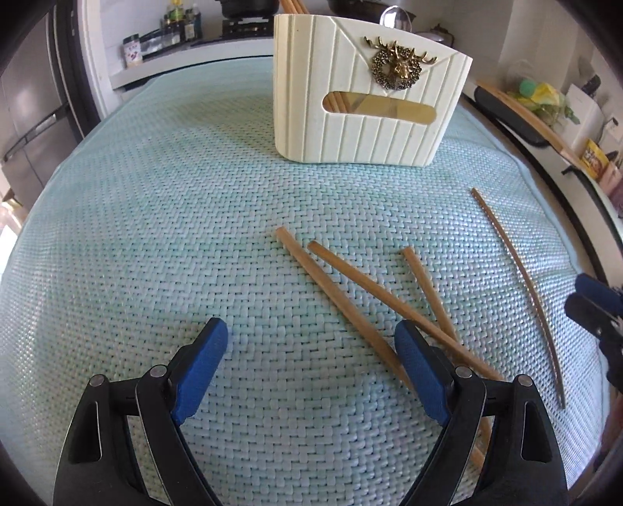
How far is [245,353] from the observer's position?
108mm

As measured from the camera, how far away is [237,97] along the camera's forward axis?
0.280 metres

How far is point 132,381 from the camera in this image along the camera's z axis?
0.198 feet

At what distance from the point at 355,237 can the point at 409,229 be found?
0.042 meters

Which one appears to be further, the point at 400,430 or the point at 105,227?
the point at 105,227

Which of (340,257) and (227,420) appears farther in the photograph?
(340,257)

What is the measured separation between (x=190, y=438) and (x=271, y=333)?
0.232 ft

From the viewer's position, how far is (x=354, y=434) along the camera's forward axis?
0.089 meters

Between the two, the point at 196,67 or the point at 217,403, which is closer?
the point at 217,403

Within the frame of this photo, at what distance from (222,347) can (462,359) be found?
0.420 ft

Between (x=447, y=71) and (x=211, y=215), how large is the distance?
0.696 feet

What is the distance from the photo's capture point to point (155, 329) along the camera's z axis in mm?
108

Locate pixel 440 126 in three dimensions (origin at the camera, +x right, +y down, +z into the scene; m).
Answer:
(0.118, -0.118, 0.170)

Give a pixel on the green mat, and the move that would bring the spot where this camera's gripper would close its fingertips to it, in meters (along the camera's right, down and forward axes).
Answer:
[156, 202], offset (-0.120, -0.077, 0.028)

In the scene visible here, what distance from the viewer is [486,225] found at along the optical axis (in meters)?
0.171

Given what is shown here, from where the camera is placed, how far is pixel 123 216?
15.0cm

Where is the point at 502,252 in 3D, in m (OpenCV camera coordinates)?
(0.165, -0.004, 0.157)

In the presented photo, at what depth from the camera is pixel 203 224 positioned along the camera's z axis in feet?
0.490
